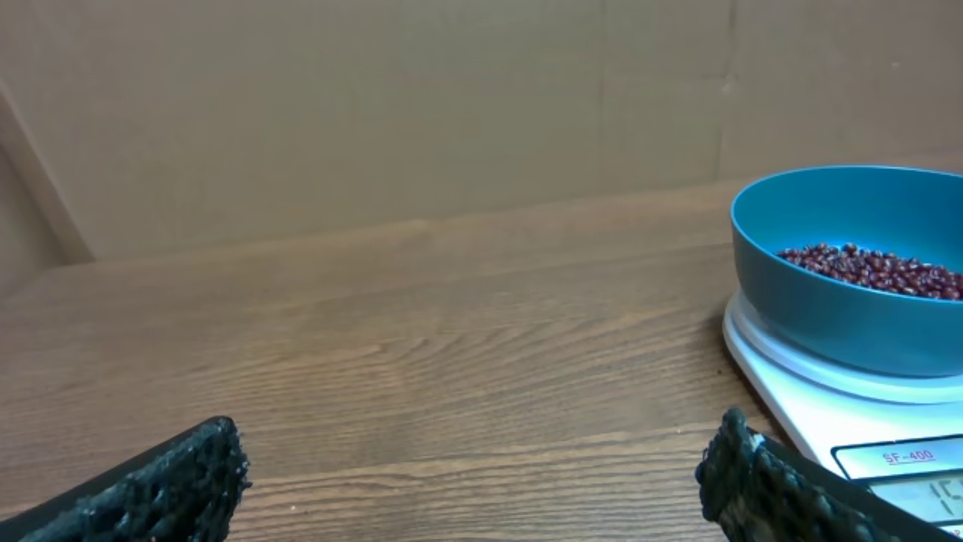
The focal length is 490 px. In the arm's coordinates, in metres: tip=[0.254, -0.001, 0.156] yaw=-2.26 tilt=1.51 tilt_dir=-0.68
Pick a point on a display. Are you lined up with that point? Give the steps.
Display: pixel (927, 496)
Spot straight below the gripper: below the image
Offset right in the image ≈ 0.192 m
Offset up in the image ≈ 0.079 m
Image right, in the arm's axes = (cos(yaw), sin(yaw)) = (cos(-2.26), sin(-2.26)) = (-0.636, -0.772)
Image up, in the arm's axes = (-sin(yaw), cos(yaw)) = (0.772, -0.636)
Move = offset right × image right + offset up × image up = 0.192 × (-0.636, -0.772) + 0.079 × (0.772, -0.636) = (-0.061, -0.198) m
Goal = tip + move = (0.254, -0.001) + (-0.061, -0.198) = (0.193, -0.199) m
Length of the move = √((-0.061)² + (-0.198)²) = 0.207 m
Lined up (within 0.02 m)? 0.207 ≥ 0.02, so no
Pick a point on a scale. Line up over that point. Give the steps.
Scale: pixel (874, 423)
Spot straight below the gripper: below the image
Offset right in the image ≈ 0.193 m
Offset up in the image ≈ 0.118 m
Image right, in the arm's axes = (cos(yaw), sin(yaw)) = (cos(-2.26), sin(-2.26)) = (-0.636, -0.772)
Image up, in the arm's axes = (-sin(yaw), cos(yaw)) = (0.772, -0.636)
Move = offset right × image right + offset up × image up = 0.193 × (-0.636, -0.772) + 0.118 × (0.772, -0.636) = (-0.032, -0.224) m
Goal = tip + move = (0.254, -0.001) + (-0.032, -0.224) = (0.222, -0.225) m
Length of the move = √((-0.032)² + (-0.224)²) = 0.226 m
Lined up to begin with (within 0.02 m)? 0.226 ≥ 0.02, so no
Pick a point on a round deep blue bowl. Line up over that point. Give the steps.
Round deep blue bowl: pixel (884, 208)
Spot straight below the gripper: below the image
Offset right in the image ≈ 0.272 m
Offset up in the image ≈ 0.251 m
Image right, in the arm's axes = (cos(yaw), sin(yaw)) = (cos(-2.26), sin(-2.26)) = (-0.636, -0.772)
Image up, in the arm's axes = (-sin(yaw), cos(yaw)) = (0.772, -0.636)
Move = offset right × image right + offset up × image up = 0.272 × (-0.636, -0.772) + 0.251 × (0.772, -0.636) = (0.021, -0.370) m
Goal = tip + move = (0.254, -0.001) + (0.021, -0.370) = (0.275, -0.371) m
Length of the move = √(0.021² + (-0.370)²) = 0.371 m
Lined up to begin with (within 0.02 m)? 0.371 ≥ 0.02, so no
